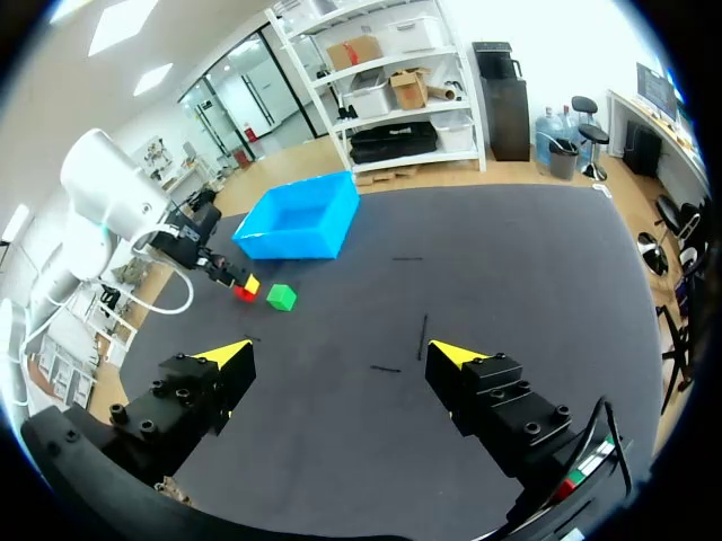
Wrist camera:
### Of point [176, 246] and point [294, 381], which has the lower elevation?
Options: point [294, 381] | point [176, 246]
point [294, 381]

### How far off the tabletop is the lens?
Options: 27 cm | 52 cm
27 cm

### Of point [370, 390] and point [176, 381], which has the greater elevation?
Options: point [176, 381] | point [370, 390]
point [176, 381]

